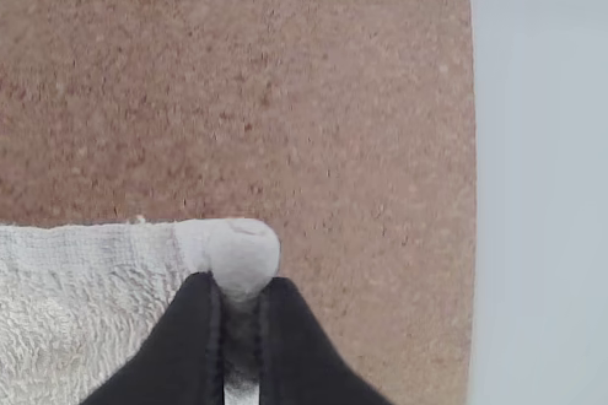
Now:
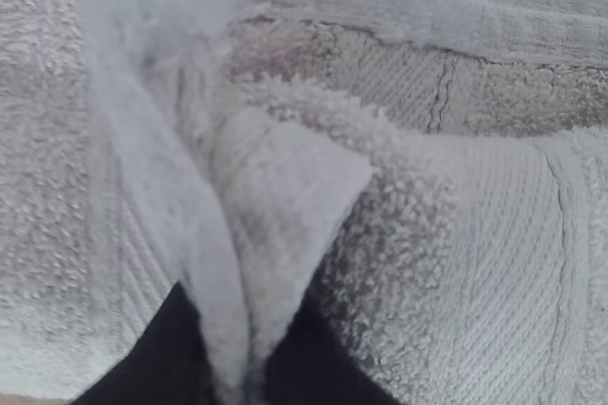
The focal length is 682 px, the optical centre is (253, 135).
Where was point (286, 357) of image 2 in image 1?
on the gripper
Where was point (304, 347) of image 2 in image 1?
on the gripper
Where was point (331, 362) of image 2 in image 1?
on the gripper
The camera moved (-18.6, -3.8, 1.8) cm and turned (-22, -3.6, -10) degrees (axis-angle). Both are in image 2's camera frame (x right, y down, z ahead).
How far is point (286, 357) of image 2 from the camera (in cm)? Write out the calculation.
Same point in image 1: it moves with the camera, so can't triangulate
Depth: about 6.5 cm
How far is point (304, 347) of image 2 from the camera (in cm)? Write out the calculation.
Same point in image 1: it moves with the camera, so can't triangulate
Depth: about 6.7 cm
